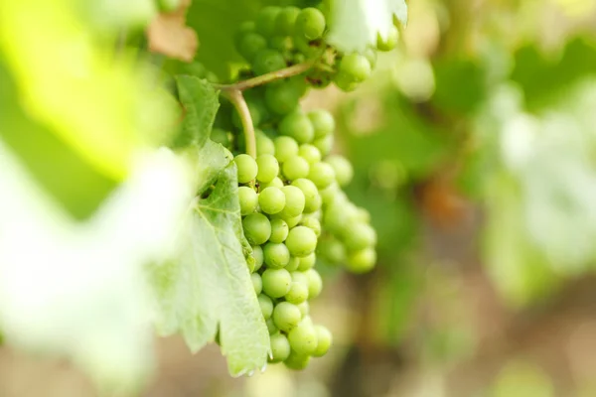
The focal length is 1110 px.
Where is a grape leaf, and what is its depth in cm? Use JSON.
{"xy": [214, 282], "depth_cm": 42.7}
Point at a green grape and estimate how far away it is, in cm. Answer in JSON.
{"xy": [308, 194], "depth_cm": 46.5}
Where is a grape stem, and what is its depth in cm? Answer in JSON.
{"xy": [267, 77], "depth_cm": 46.4}
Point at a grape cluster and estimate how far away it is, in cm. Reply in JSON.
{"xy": [298, 48], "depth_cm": 47.0}
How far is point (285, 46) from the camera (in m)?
0.478
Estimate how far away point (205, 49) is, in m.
0.533
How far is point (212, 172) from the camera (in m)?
0.432
